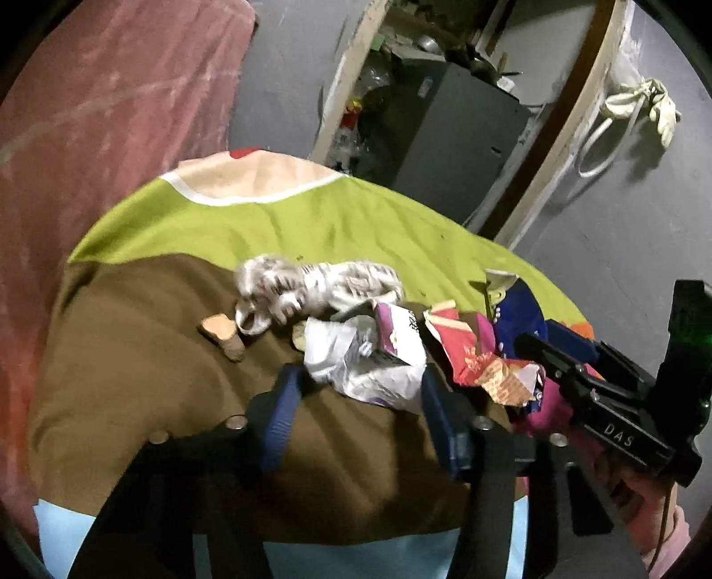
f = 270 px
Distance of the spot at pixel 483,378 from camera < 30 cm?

yes

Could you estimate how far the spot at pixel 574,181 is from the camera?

66.0 cm

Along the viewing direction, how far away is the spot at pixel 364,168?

134.3 cm

